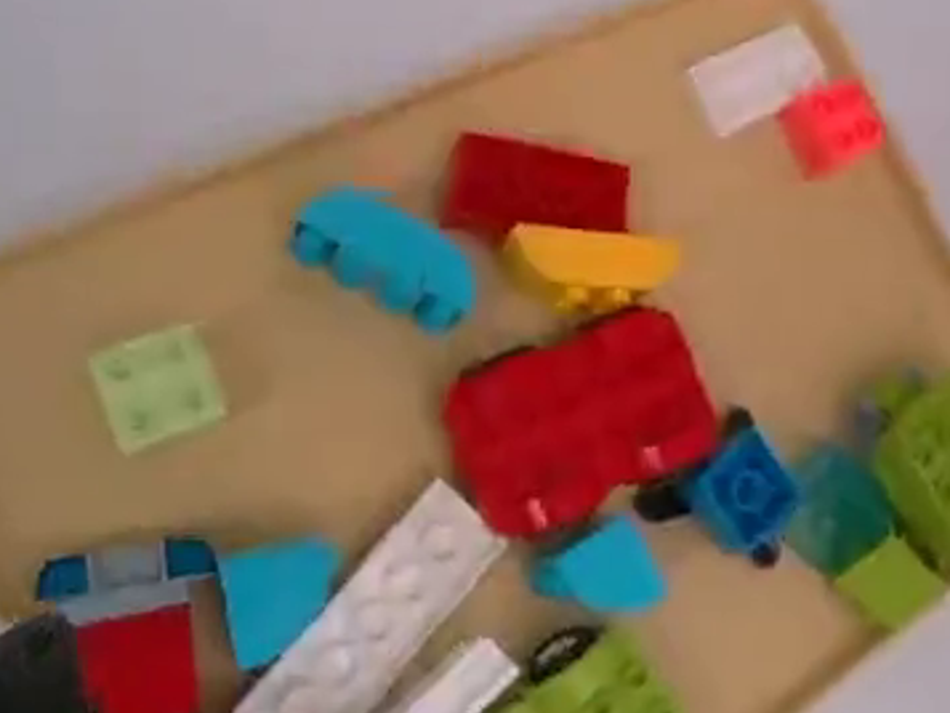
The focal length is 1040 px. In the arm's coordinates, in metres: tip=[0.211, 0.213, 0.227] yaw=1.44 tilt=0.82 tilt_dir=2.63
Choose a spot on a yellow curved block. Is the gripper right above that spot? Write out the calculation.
Yellow curved block: at (592, 262)
Spot straight below the gripper: (302, 626)
Offset right in the image ≈ 0.090 m
Offset up in the image ≈ 0.121 m
Image right, in the arm's axes = (cos(yaw), sin(yaw)) = (cos(1.44), sin(1.44)) = (0.130, 0.991)
Image up, in the arm's axes = (-sin(yaw), cos(yaw)) = (-0.991, 0.130)
Move = offset right × image right + offset up × image up = 0.090 × (0.130, 0.991) + 0.121 × (-0.991, 0.130) = (-0.108, 0.105) m
Target = tip + move = (0.211, 0.213) + (-0.108, 0.105) = (0.103, 0.318) m
Length of the move = √((-0.108)² + 0.105²) = 0.151 m
Lined up (within 0.02 m)? 0.151 ≥ 0.02, so no
